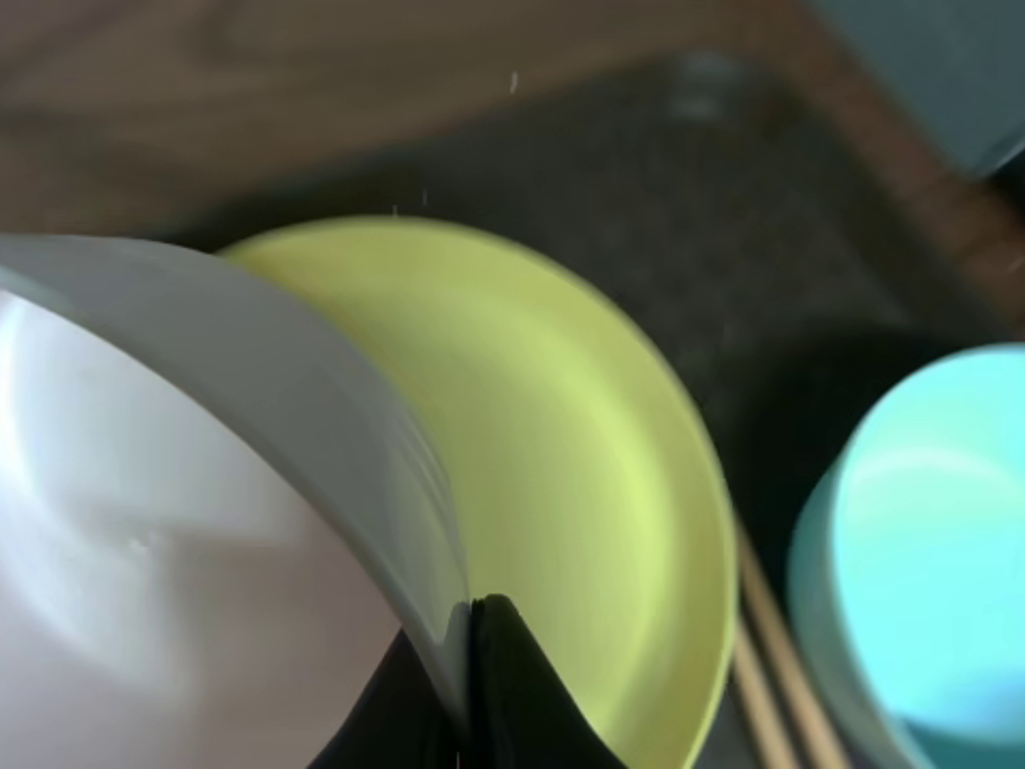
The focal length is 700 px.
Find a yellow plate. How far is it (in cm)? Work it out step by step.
Position in the image: (539, 383)
Edge pixels: (380, 219), (721, 687)
Apparent span = √((721 − 380)² + (687 − 219)²) = 579 px
Real span ≈ 15.6 cm
Depth = focal length × real span ÷ apparent span = 700 × 15.6 ÷ 579 = 18.9 cm
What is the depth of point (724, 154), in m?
0.253
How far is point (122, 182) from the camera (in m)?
0.239
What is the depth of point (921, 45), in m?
0.256
